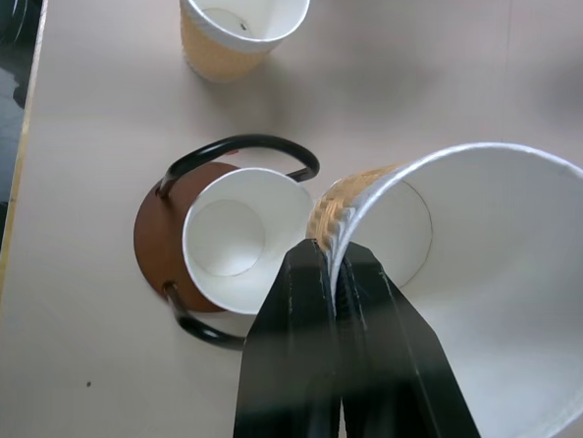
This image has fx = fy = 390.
- So how far away from us is point (367, 207) in this picture? No need to be exact.
- 3 inches
- Now determine: point (418, 79) or point (64, 146), which is farther from the camera?
A. point (418, 79) B. point (64, 146)
- A
- Can you tell me whether point (399, 112) or point (344, 226) is closer to the camera?
A. point (399, 112) B. point (344, 226)
- B
- In this photo, does point (379, 135) lie less than 30 inches from the point the shot was taken from?
A. Yes B. No
- A
- What's the depth to point (253, 29)?
A. 2 inches B. 5 inches C. 11 inches
- C
- I need the actual distance from point (367, 207) to point (399, 112), not the on-screen one.
A. 12 inches B. 7 inches
- A
- Point (64, 146) from point (418, 79), distance?
A. 6 inches B. 12 inches
- B
